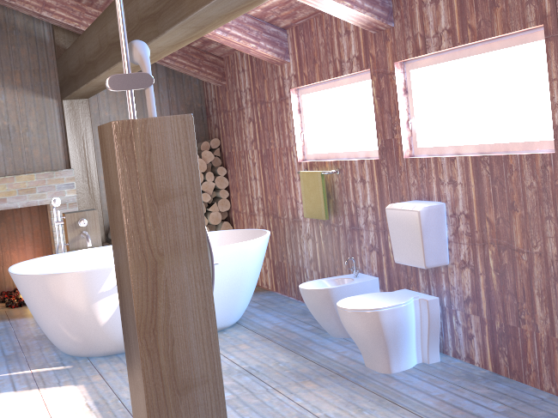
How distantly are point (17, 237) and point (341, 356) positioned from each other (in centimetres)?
504

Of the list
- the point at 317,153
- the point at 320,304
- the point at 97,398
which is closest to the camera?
the point at 97,398

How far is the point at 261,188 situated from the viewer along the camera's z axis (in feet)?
22.7

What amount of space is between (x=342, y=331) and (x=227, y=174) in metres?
3.01

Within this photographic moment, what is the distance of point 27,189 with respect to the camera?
7171mm

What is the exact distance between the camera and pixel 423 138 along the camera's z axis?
473 centimetres

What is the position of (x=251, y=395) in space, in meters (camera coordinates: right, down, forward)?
(-0.15, 1.01, 4.17)

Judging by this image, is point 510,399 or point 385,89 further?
point 385,89

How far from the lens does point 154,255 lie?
7.65ft

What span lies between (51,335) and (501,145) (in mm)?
3225

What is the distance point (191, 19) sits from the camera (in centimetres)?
358

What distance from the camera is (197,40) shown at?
22.9ft

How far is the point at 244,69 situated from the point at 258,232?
165cm

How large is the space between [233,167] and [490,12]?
13.4ft

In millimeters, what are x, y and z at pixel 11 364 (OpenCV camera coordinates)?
(-1881, 1094, 5298)

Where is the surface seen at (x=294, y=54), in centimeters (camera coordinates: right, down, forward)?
(12, -120, 588)

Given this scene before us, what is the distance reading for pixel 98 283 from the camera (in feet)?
16.4

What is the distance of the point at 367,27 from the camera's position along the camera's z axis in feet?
15.4

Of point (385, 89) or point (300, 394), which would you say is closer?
point (300, 394)

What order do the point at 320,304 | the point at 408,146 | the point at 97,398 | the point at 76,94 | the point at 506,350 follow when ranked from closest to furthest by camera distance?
1. the point at 506,350
2. the point at 97,398
3. the point at 408,146
4. the point at 320,304
5. the point at 76,94

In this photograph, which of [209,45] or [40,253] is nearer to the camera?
[209,45]

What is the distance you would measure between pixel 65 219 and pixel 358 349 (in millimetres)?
2671

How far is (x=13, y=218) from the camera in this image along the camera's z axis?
8.44 m
